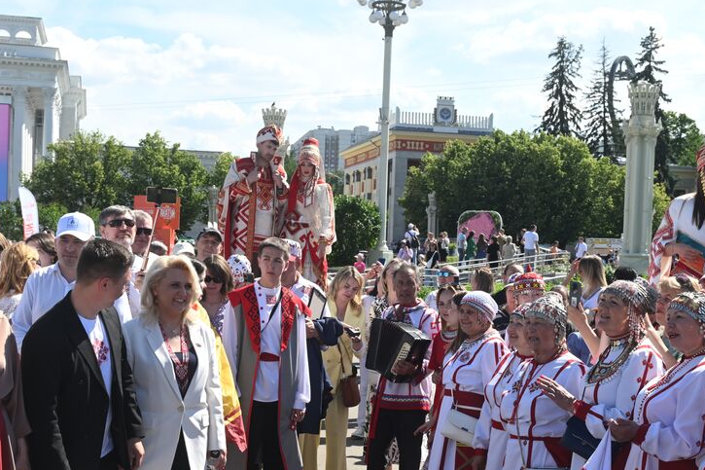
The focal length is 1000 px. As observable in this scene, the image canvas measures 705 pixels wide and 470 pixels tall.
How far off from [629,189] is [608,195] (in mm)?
32671

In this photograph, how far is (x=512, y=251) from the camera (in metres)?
36.7

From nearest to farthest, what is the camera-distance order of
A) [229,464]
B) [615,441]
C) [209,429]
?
1. [615,441]
2. [209,429]
3. [229,464]

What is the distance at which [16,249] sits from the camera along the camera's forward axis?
738cm

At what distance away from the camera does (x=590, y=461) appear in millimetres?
4753

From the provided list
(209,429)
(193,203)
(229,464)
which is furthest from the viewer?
(193,203)

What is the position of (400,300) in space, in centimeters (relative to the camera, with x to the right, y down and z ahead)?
(40, 55, 843)

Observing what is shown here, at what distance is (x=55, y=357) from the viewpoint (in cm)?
482

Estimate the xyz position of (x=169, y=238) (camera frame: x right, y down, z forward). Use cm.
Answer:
(-190, 5, 1054)

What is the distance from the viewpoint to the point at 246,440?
6.91m

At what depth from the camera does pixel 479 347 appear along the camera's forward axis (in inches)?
263

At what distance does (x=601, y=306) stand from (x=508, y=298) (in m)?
4.10

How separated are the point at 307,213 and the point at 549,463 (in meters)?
5.80

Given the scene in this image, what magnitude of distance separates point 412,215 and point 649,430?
67.3 m

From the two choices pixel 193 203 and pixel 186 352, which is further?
pixel 193 203

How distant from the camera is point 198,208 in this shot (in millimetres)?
61722

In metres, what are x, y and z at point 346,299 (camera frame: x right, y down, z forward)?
(-0.06, 0.73, 11.37)

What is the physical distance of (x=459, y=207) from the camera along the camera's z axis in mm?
66219

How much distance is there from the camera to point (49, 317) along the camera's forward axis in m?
4.92

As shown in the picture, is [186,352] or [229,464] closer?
[186,352]

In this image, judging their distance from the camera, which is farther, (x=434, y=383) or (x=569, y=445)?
(x=434, y=383)

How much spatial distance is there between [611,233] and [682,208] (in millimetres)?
60006

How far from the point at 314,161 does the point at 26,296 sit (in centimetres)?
427
